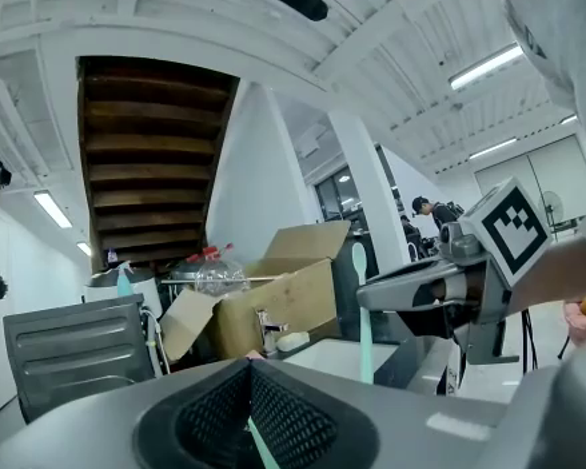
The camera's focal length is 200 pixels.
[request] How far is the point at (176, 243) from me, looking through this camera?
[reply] 82.7 in
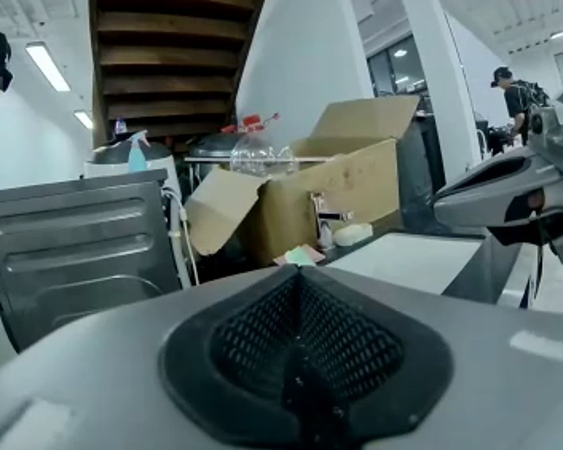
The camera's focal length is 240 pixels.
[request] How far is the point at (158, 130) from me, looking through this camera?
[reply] 77.6 in
